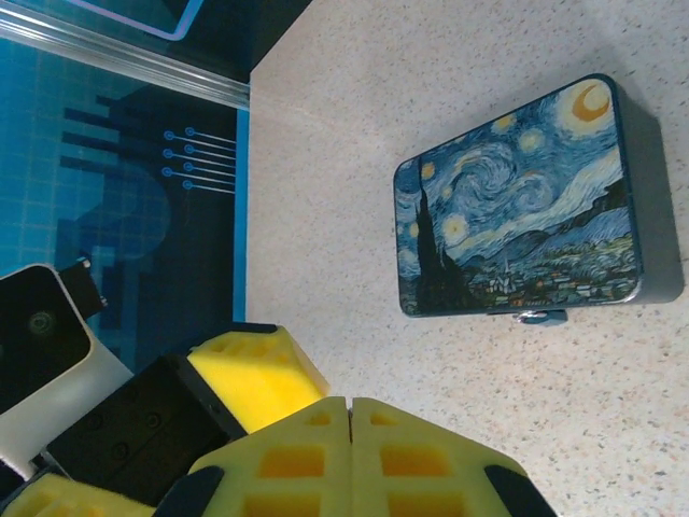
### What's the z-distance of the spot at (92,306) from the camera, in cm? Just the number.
16.7

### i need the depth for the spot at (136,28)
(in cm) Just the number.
72.3

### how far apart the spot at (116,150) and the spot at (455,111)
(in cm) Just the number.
63.0

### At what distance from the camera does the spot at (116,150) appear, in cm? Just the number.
75.6

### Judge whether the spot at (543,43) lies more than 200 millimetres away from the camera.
yes

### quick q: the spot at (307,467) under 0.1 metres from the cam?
yes

